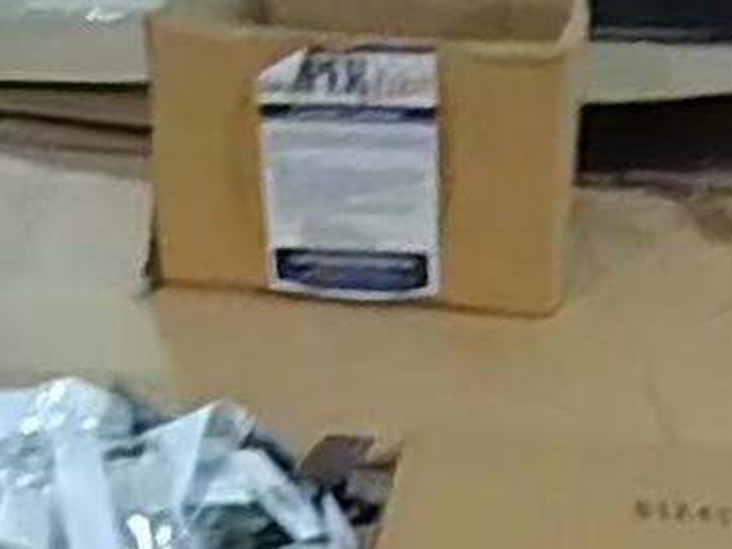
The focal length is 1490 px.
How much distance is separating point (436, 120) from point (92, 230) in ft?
1.197

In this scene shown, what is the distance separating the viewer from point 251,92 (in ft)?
3.895

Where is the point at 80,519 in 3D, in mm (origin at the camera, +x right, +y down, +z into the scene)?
(-130, 111, 678)

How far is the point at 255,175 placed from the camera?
1207mm

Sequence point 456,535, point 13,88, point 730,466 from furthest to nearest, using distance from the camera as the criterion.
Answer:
point 13,88 → point 730,466 → point 456,535

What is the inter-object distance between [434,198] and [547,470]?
28.7 cm

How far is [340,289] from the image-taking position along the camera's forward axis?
122.7 cm

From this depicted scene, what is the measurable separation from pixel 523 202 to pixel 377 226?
4.73 inches

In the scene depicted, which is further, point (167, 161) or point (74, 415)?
point (167, 161)

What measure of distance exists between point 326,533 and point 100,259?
507 millimetres

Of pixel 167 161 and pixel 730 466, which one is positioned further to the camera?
pixel 167 161

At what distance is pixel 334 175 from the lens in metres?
1.191

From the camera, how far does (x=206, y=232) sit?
4.013 ft

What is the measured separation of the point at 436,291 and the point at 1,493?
593 millimetres

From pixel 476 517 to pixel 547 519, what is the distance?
4.5 cm

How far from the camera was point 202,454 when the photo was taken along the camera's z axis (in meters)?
0.872

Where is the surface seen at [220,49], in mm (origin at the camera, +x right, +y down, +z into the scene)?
(-116, -179, 1189)

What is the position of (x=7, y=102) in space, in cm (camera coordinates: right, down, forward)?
(-39.2, -18.8, 163.6)

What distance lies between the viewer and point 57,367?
1.154 meters

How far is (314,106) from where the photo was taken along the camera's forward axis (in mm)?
1164

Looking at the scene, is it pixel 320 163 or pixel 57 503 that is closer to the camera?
pixel 57 503

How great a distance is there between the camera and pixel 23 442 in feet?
2.329

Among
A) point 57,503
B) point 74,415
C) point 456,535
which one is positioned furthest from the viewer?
point 456,535
